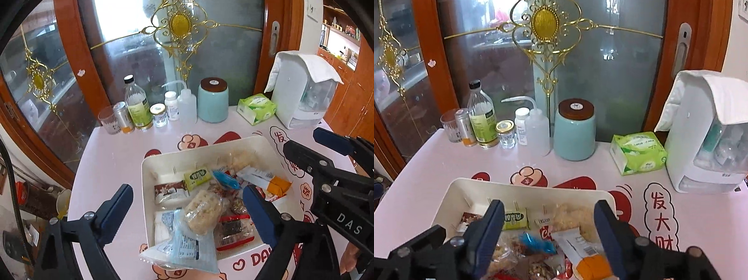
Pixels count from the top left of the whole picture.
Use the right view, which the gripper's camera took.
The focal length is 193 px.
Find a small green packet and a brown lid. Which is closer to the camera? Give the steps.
Small green packet: at (515, 218), depth ≈ 36.8 cm
Brown lid: at (576, 110), depth ≈ 44.1 cm
Depths: 36.8 < 44.1
Closer: small green packet
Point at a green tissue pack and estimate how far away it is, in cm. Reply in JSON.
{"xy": [638, 152], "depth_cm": 43.1}
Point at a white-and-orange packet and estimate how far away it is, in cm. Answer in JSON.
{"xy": [584, 255], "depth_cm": 24.7}
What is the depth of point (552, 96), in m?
0.53
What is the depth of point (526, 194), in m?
0.36
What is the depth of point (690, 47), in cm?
33.1
